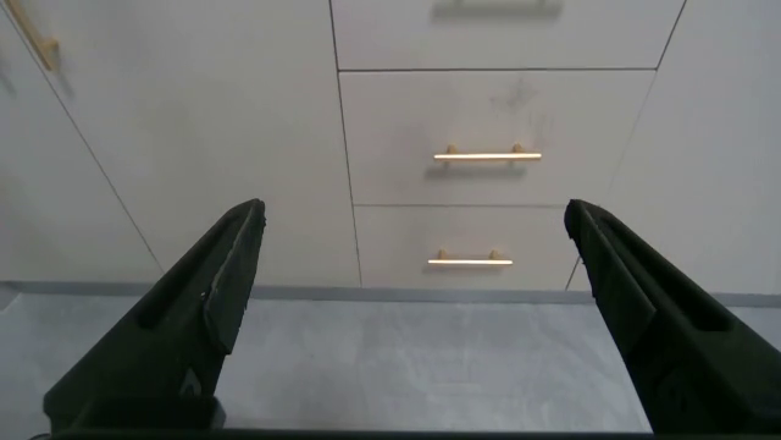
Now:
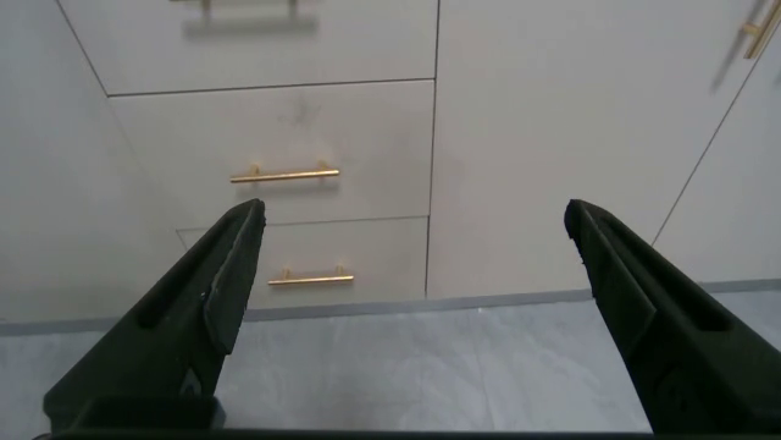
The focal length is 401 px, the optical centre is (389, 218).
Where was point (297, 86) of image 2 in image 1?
[522, 69]
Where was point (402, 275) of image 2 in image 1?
[549, 263]
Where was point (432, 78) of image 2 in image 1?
[654, 69]
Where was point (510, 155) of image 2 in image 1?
[700, 148]
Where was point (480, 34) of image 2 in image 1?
[717, 26]
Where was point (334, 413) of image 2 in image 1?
[484, 393]
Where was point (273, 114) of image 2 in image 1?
[491, 96]
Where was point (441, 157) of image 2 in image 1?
[633, 146]
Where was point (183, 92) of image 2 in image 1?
[413, 70]
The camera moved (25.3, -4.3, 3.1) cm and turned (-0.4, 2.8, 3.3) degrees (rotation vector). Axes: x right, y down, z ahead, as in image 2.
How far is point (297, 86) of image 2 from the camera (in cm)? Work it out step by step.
In image 1: (522, 69)
Lens distortion: small
With the camera's turn undone = (522, 69) rotated by (0.4, -2.8, -3.3) degrees = (492, 61)
Shift in x = 492 - 297 = 195 px
Pixels from centre = 492 - 389 = 103 px
Depth = (focal length × move right - pixels from centre × move ahead) / shift = (401 × 25.3 - 103 × 3.1) / 195 = (10145.3 - 319.3) / 195 = 9826 / 195 = 50.4 cm
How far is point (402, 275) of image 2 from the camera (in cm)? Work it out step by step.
In image 1: (549, 263)
Lens distortion: small
With the camera's turn undone = (549, 263) rotated by (0.4, -2.8, -3.3) degrees = (529, 251)
Shift in x = 529 - 402 = 127 px
Pixels from centre = 529 - 389 = 140 px
Depth = (focal length × move right - pixels from centre × move ahead) / shift = (401 × 25.3 - 140 × 3.1) / 127 = (10145.3 - 434) / 127 = 9711.3 / 127 = 76.5 cm
